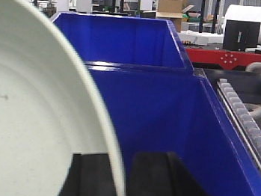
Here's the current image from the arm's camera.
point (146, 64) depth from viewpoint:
115.7 centimetres
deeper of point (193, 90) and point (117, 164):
point (193, 90)
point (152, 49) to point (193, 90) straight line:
47.4 centimetres
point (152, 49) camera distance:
114.0 centimetres
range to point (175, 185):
9.9 centimetres
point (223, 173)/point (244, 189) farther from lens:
point (223, 173)
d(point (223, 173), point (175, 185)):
39.7 centimetres
